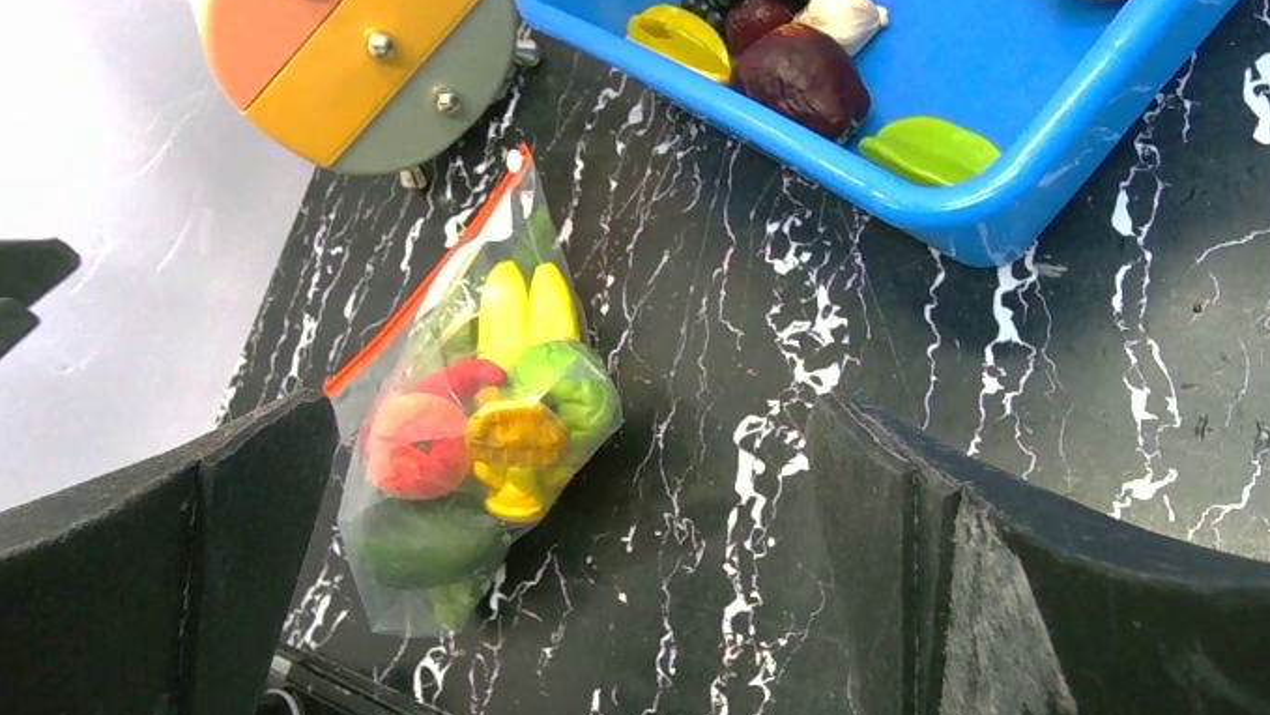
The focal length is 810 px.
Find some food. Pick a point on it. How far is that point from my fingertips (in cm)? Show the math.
Where the fingertips would meet: at (567, 409), depth ≈ 14.9 cm
Food: at (795, 73), depth ≈ 47.5 cm
Ahead = object depth - fingertip depth = 47.5 - 14.9 = 32.6 cm
Right of the fingertips ≈ 11.6 cm
Down from the fingertips ≈ -15.9 cm
Total distance = sqrt(ahead^2 + right^2 + down^2) = sqrt(32.6^2 + 11.6^2 + (-15.9)^2) = 38.1 cm
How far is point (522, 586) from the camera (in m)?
0.522
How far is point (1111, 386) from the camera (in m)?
0.383
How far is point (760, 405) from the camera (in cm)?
48.0
